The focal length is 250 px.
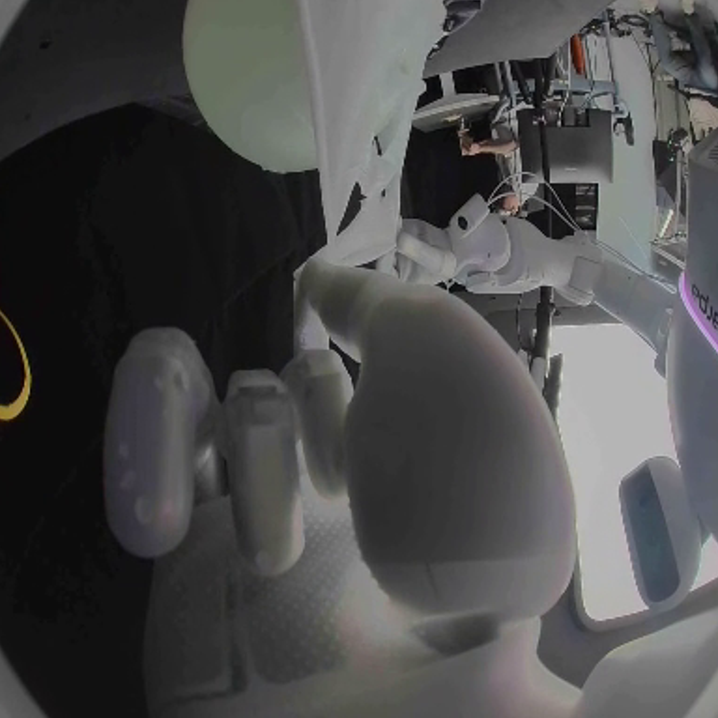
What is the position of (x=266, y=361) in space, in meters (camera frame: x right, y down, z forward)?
(-0.284, 0.008, 0.743)

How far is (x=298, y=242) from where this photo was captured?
0.894 meters

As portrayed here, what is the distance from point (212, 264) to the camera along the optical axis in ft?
1.841

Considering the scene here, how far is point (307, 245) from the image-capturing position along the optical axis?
3.125 ft

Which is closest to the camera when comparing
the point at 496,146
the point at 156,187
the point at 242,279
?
the point at 156,187

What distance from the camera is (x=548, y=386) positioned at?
0.579 m

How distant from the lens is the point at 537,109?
511mm

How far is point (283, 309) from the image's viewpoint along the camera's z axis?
0.822 m

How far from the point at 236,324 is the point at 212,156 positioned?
383 mm

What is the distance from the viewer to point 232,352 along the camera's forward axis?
2.051ft

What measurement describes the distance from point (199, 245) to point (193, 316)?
5.64 inches

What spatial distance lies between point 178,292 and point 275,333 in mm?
343

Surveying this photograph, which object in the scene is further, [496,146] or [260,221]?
[496,146]

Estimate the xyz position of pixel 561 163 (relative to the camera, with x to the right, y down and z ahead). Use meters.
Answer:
(1.163, -0.885, 0.984)

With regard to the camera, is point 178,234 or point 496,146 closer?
point 178,234

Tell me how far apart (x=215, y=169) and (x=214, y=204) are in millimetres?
85

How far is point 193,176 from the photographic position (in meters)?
0.483
